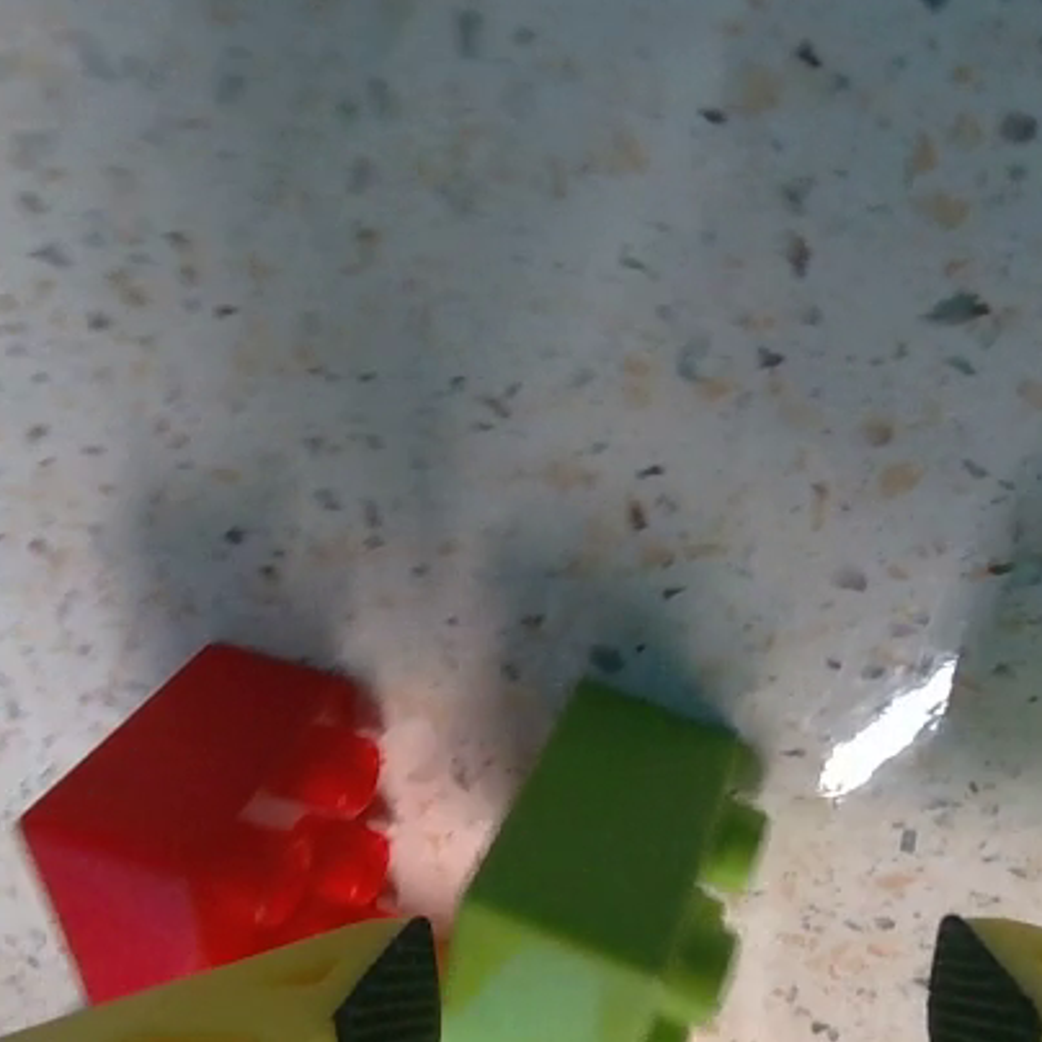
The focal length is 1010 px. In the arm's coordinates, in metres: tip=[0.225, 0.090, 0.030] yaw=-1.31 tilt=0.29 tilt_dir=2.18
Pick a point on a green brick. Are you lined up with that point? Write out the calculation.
Green brick: at (602, 906)
Where the gripper would land: (684, 968)
Offset right in the image ~ -0.007 m
Offset up in the image ~ 0.010 m
Image right, in the arm's axes = (cos(yaw), sin(yaw)) = (cos(-1.31), sin(-1.31)) = (0.258, -0.966)
Image up, in the arm's axes = (-sin(yaw), cos(yaw)) = (0.966, 0.258)
Move = offset right * image right + offset up * image up = -0.007 * (0.258, -0.966) + 0.010 * (0.966, 0.258) = (0.008, 0.009) m
New position = tip + move = (0.225, 0.090) + (0.008, 0.009) = (0.233, 0.099) m
Distance to move = sqrt(0.008**2 + 0.009**2) = 0.012 m
Lined up (within 0.02 m)? 0.012 < 0.02, so yes
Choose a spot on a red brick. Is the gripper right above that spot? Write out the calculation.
Red brick: at (189, 844)
Where the gripper would land: (684, 968)
Offset right in the image ~ -0.048 m
Offset up in the image ~ 0.008 m
Image right, in the arm's axes = (cos(yaw), sin(yaw)) = (cos(-1.31), sin(-1.31)) = (0.258, -0.966)
Image up, in the arm's axes = (-sin(yaw), cos(yaw)) = (0.966, 0.258)
Move = offset right * image right + offset up * image up = -0.048 * (0.258, -0.966) + 0.008 * (0.966, 0.258) = (-0.005, 0.048) m
New position = tip + move = (0.225, 0.090) + (-0.005, 0.048) = (0.220, 0.138) m
Distance to move = sqrt((-0.005)**2 + 0.048**2) = 0.048 m
Lined up (within 0.02 m)? 0.048 >= 0.02, so no
